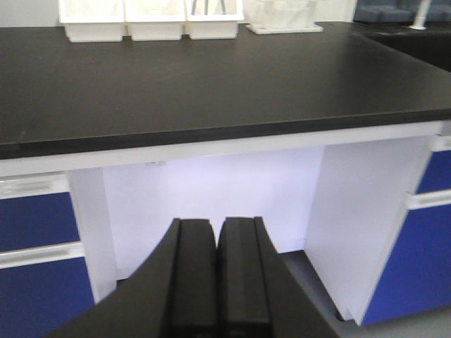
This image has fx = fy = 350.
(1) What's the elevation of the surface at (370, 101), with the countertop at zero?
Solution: about 0.0 in
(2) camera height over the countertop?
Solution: about 9.4 in
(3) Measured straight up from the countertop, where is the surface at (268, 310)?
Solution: about 6.8 in
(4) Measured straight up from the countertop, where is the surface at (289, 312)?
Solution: about 6.8 in
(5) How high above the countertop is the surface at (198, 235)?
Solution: about 6.3 in
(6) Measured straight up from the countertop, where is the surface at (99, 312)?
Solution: about 6.9 in
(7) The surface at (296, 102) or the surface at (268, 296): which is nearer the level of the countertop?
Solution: the surface at (296, 102)
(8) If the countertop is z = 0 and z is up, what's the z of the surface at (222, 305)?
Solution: about 6.6 in
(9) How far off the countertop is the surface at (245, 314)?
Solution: about 6.7 in
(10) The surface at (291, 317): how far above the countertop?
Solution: about 6.8 in
